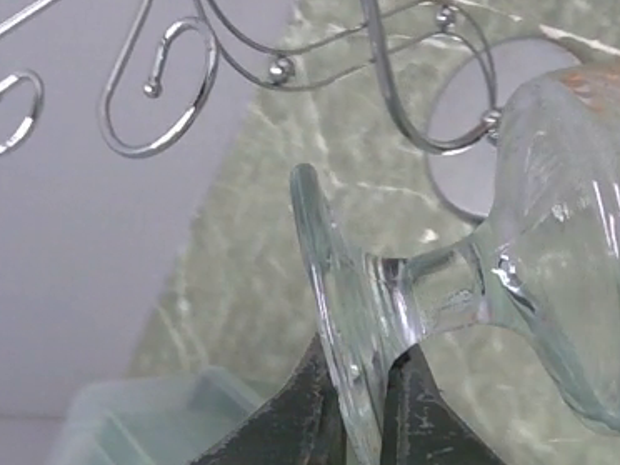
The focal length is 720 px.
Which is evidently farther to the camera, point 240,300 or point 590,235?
point 240,300

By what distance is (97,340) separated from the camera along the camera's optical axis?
77.0cm

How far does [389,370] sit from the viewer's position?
11.5 cm

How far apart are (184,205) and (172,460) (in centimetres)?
36.7

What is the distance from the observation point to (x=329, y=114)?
0.66m

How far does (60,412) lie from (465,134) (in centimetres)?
52.9

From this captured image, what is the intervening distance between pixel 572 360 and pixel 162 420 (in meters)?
0.40

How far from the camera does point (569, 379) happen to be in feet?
0.39

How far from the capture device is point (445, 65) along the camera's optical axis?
1.915 feet

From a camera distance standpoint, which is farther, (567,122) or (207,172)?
(207,172)

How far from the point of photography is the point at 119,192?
2.330 ft

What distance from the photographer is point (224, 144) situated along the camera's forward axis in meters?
0.75

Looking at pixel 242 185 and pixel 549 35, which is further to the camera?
pixel 242 185

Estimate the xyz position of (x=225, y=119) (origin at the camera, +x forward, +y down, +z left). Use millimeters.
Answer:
(740, -112, 81)

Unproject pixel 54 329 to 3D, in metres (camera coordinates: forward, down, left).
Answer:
(0.735, 0.095, 0.246)

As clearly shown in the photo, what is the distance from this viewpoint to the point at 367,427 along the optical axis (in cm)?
9.3

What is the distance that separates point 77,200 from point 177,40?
17.2 centimetres

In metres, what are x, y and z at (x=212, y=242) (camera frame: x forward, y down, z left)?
(0.734, 0.010, 0.094)

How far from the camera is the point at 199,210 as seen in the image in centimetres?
76.0

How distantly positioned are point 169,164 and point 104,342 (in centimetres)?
20.2

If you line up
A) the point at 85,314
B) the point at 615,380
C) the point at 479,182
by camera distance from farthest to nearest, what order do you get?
the point at 85,314
the point at 479,182
the point at 615,380

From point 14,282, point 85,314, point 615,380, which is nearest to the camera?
point 615,380
